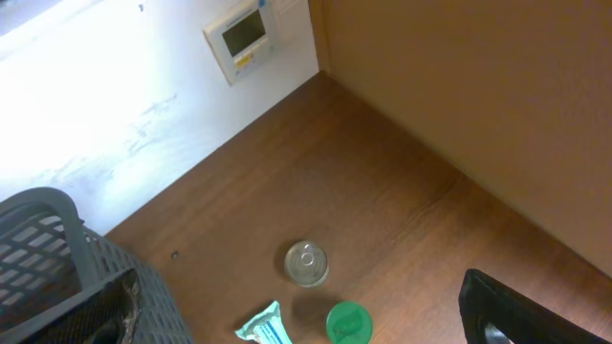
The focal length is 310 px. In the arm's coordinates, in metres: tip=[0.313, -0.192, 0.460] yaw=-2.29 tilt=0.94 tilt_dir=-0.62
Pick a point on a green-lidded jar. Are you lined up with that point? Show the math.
Green-lidded jar: pixel (349, 319)
Spot straight below the gripper: (342, 327)
Gap right in the picture: about 0.009 m
Gap up in the picture: about 0.011 m
Picture right, in the arm's axes = (cos(yaw), sin(yaw)) = (cos(-2.29), sin(-2.29)) = (-0.659, -0.752)
Picture up, in the arm's axes = (-sin(yaw), cos(yaw)) = (0.752, -0.659)
Move = gap right * picture right + gap up * picture up = 0.009 * (-0.659, -0.752) + 0.011 * (0.752, -0.659) = (0.002, -0.014) m
Goal = tip + move = (0.313, -0.192) + (0.002, -0.014) = (0.315, -0.206) m
Distance to move = sqrt(0.002^2 + (-0.014)^2) = 0.014 m
Lined up (within 0.02 m)? 0.014 < 0.02, so yes
